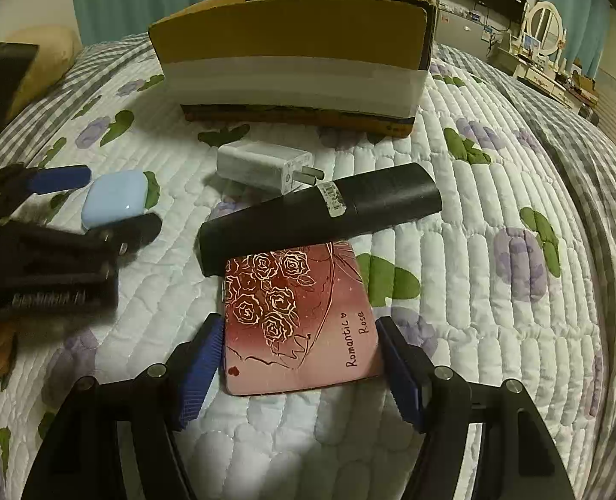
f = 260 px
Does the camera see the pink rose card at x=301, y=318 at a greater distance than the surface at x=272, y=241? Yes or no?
No
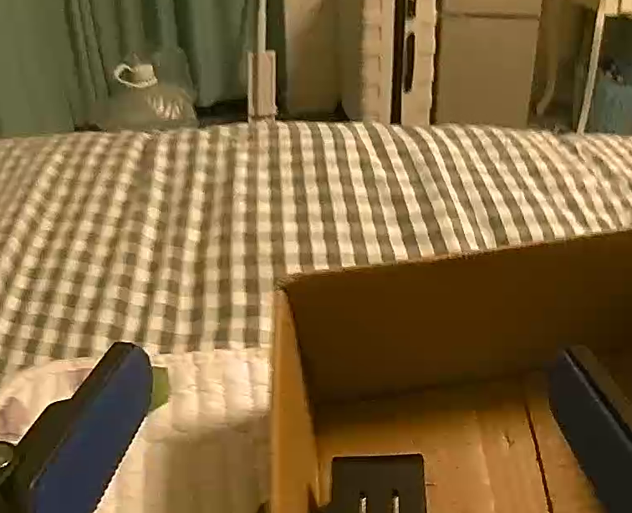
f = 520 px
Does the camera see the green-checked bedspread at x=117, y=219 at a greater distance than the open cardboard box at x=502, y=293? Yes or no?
Yes
